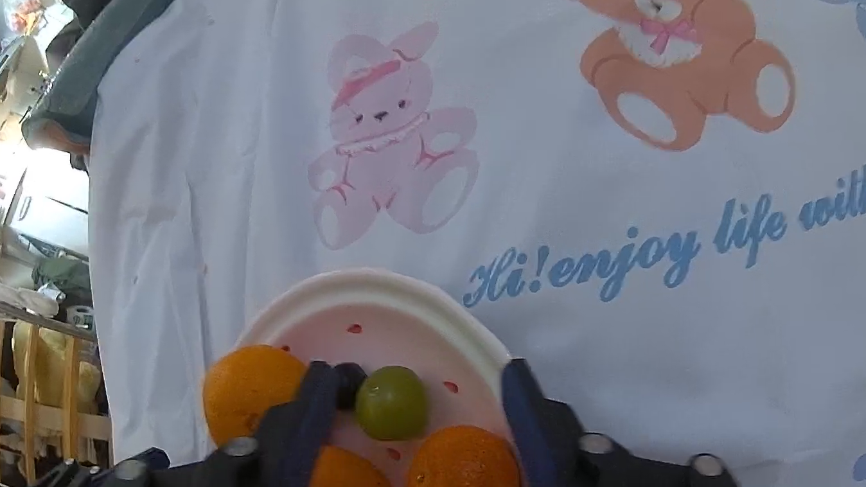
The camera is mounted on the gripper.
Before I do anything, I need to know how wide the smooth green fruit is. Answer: 3.1 cm
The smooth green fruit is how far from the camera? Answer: 15.1 cm
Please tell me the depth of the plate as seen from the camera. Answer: 14.0 cm
